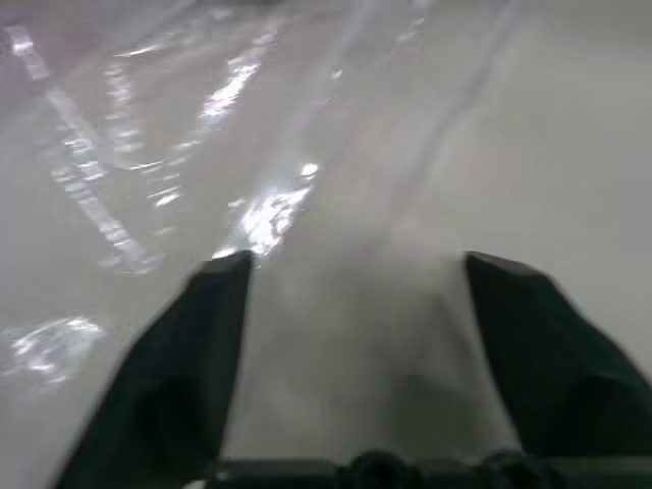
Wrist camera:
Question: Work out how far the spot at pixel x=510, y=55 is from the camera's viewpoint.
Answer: Around 143 millimetres.

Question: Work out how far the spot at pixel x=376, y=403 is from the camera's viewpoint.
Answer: Around 91 millimetres.

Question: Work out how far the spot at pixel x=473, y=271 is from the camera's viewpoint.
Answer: Around 96 millimetres.

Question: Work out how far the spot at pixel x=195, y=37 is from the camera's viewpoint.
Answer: Around 204 millimetres.

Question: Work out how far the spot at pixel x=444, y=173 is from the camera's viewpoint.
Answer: Around 123 millimetres.

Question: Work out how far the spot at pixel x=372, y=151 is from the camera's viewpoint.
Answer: Around 133 millimetres.

